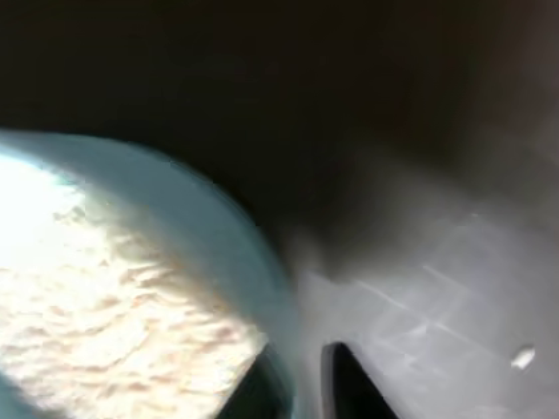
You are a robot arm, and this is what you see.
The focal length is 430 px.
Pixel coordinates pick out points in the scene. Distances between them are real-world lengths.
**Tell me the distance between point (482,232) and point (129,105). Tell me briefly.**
About 0.091 m, straight-line.

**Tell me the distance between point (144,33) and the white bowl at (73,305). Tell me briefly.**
About 0.077 m, straight-line.

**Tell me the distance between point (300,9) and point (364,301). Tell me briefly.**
About 0.073 m, straight-line.

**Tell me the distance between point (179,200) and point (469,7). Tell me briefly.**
About 0.080 m, straight-line.

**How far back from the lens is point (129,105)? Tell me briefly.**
Point (129,105) sits about 0.107 m away.

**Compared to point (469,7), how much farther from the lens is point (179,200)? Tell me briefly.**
Something like 0.024 m.

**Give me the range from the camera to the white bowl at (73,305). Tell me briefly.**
Approximately 0.125 m.

